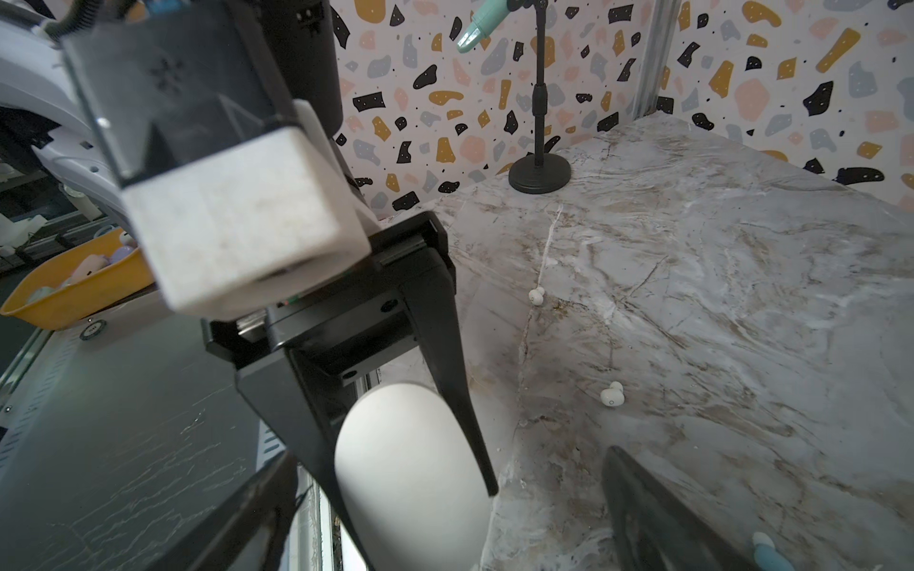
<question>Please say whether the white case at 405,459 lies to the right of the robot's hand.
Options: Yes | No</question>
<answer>No</answer>
